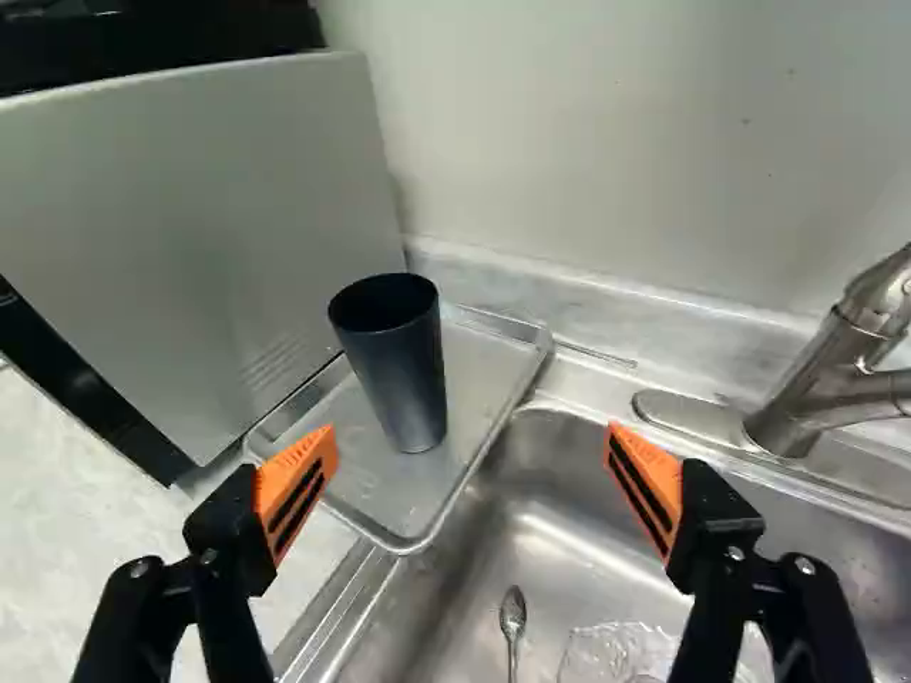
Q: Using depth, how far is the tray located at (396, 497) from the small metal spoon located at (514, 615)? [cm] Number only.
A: 24.5
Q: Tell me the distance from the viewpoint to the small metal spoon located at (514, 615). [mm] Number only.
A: 423
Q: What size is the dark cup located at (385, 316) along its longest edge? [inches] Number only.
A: 6.8
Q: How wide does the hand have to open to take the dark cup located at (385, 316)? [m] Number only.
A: 0.074
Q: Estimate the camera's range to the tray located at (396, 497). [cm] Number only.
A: 32.5
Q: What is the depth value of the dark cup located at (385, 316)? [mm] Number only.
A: 323
